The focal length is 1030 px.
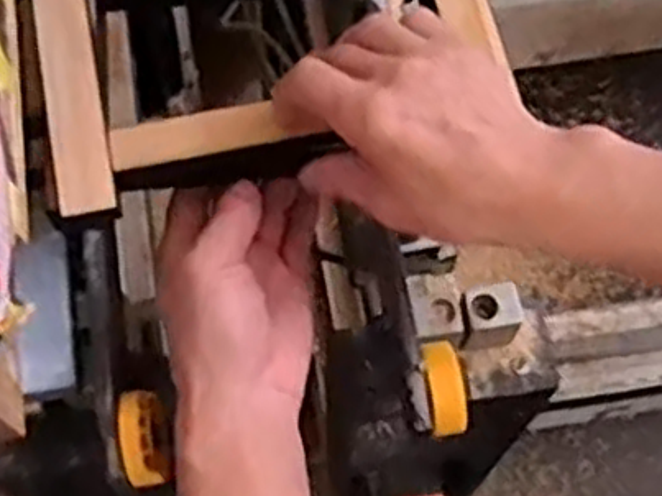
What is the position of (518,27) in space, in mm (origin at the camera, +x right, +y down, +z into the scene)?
(295, -348, 1632)

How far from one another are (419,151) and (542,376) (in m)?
0.211

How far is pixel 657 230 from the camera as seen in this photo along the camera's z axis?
0.424 metres

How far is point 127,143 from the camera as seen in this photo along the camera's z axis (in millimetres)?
517

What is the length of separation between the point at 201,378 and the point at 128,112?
34.8 cm

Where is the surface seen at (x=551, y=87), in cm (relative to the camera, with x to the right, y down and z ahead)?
(38.8, -28.2, 182.5)

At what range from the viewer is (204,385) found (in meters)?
0.469

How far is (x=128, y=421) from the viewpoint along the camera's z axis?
51.5cm

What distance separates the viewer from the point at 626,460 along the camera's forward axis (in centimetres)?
156.4

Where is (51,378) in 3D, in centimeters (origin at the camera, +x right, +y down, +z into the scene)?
(-14.4, 6.7, 52.4)

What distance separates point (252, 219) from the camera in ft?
1.693

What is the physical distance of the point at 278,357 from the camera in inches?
19.53

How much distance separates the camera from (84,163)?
0.517 metres

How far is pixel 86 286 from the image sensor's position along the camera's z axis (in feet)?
1.757
